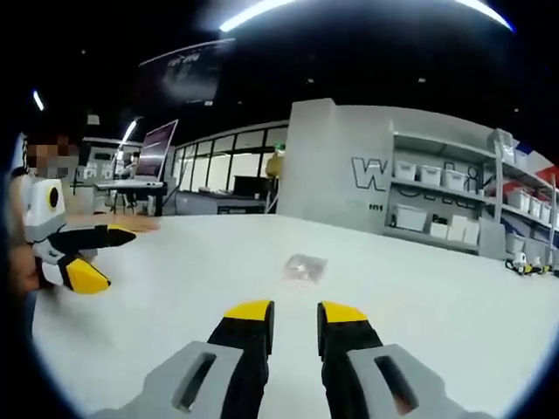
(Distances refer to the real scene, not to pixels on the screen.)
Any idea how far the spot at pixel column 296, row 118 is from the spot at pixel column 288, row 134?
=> Roughly 1.5ft
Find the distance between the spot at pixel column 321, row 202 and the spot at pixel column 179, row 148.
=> Roughly 17.3ft
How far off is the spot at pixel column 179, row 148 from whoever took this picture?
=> Roughly 17.7ft
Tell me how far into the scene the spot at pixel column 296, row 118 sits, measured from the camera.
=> Roughly 12.9ft
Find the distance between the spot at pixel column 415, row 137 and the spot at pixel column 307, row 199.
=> Roughly 8.2ft
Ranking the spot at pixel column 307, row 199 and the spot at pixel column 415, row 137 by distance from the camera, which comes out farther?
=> The spot at pixel column 307, row 199
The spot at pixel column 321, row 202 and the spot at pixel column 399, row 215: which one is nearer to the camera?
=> The spot at pixel column 399, row 215
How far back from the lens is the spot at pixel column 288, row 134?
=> Roughly 13.1ft
